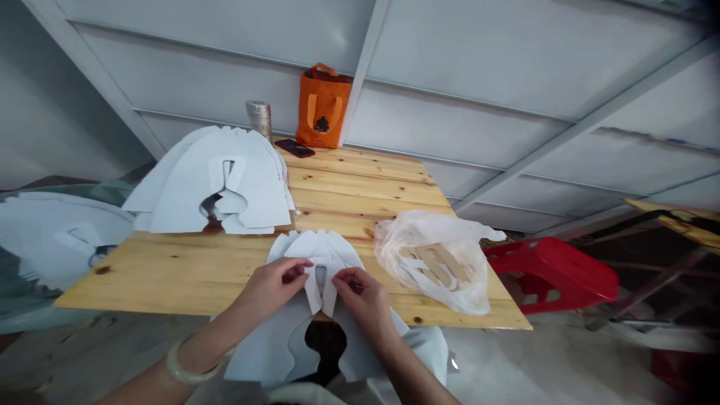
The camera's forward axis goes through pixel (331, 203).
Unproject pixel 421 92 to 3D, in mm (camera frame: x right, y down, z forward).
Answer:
(329, -537, 647)

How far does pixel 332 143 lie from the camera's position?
2.366ft

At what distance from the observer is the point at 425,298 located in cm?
33.5

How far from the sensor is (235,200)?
32.5 cm

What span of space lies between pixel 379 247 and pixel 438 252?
142 millimetres

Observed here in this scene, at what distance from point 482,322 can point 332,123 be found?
74.7cm

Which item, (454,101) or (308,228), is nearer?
(308,228)

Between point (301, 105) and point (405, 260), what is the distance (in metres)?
0.671

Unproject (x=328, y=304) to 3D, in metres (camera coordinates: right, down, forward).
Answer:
(-0.004, 0.213, 0.281)

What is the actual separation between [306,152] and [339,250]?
0.524m

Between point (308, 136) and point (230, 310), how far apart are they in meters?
0.697

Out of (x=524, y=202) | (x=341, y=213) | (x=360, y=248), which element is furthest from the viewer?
(x=524, y=202)

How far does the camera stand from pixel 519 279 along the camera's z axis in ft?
3.773

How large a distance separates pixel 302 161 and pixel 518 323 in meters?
0.744

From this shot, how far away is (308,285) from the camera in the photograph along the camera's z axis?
29.8 centimetres

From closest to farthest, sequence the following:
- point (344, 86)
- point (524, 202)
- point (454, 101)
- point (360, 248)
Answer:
point (360, 248) < point (344, 86) < point (454, 101) < point (524, 202)

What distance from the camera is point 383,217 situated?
0.488 meters

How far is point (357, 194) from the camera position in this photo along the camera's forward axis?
545 millimetres

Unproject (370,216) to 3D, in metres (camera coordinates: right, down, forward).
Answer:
(0.108, 0.046, 0.487)

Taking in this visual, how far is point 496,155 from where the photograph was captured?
2.857 ft

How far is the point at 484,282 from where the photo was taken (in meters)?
0.351

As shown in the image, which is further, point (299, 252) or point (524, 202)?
point (524, 202)

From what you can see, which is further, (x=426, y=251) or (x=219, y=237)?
(x=426, y=251)
